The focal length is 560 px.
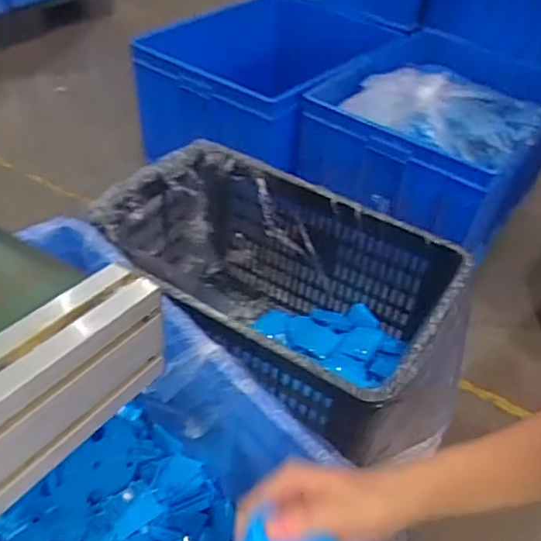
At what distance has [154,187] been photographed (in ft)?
3.194

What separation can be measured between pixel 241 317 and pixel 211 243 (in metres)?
0.163

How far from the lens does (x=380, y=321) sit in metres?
1.048

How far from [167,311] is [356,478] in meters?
0.380

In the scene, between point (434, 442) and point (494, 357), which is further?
point (494, 357)

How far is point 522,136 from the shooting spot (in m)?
1.500

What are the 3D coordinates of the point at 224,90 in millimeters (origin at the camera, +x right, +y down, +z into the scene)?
(-117, -452, 1488)

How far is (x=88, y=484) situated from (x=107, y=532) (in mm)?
73

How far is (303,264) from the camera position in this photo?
1.086m

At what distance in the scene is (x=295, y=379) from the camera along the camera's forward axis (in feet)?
2.411

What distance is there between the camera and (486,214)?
4.900ft

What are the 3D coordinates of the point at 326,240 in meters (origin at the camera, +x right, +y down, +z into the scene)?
(0.101, -0.052, 1.024)

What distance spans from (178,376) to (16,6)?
7.123 ft

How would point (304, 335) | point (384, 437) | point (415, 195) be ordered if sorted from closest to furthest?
1. point (384, 437)
2. point (304, 335)
3. point (415, 195)

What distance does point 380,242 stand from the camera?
95.8 cm

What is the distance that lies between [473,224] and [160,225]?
883 mm

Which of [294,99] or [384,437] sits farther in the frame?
[294,99]

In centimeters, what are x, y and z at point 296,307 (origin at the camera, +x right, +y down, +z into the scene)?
(5.3, 7.7, 115.3)

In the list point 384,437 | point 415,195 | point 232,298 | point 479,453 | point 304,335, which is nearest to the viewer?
point 479,453

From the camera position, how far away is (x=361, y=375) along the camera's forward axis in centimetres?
93.1

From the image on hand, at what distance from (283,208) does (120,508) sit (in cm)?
57.2

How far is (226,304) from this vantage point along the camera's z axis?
1146 millimetres
